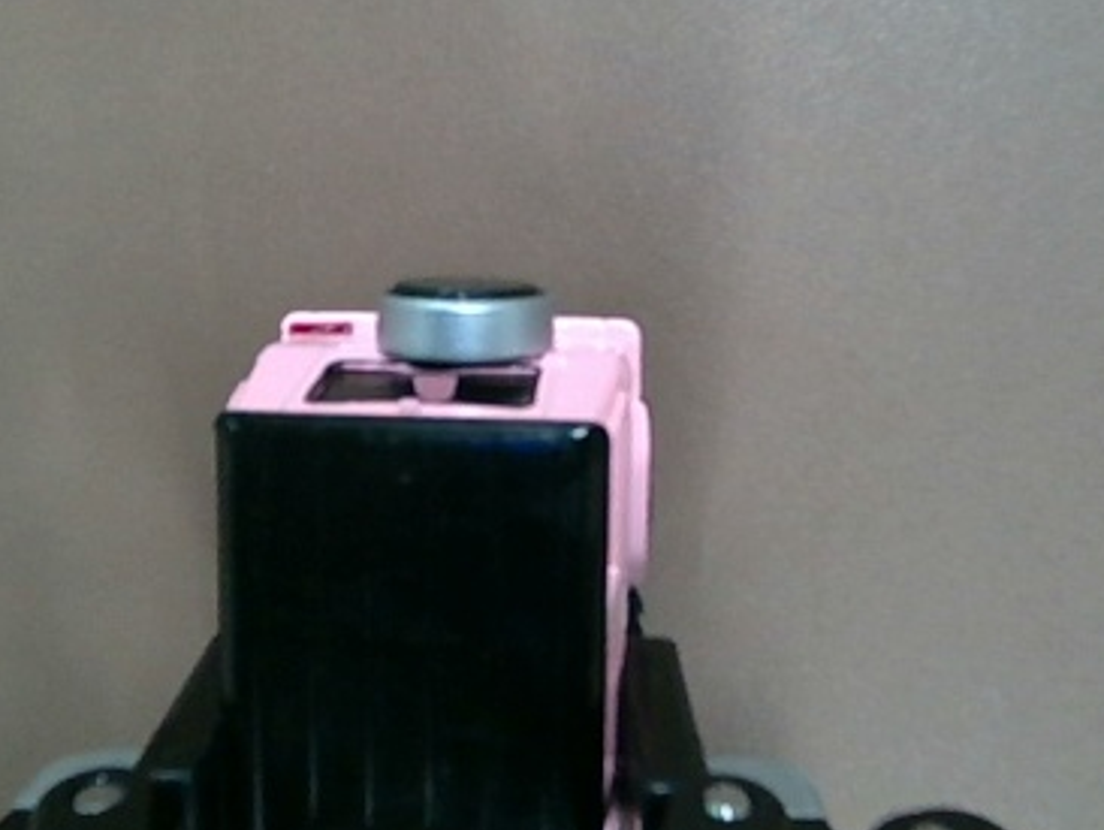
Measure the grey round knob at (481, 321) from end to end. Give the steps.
Physical size: about 2.0 cm
Edges: (381, 321), (550, 321)
Size in the image = 550 - 381 = 169 px
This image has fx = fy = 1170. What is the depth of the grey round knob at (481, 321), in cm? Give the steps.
Depth = focal length * physical size / size in the image = 1170 * 2.0 / 169 = 13.8 cm
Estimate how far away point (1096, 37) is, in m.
0.166
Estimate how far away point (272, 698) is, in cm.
12.4
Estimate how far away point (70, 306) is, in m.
0.179
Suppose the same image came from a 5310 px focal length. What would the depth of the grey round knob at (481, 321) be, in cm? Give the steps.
Depth = focal length * physical size / size in the image = 5310 * 2.0 / 169 = 62.8 cm
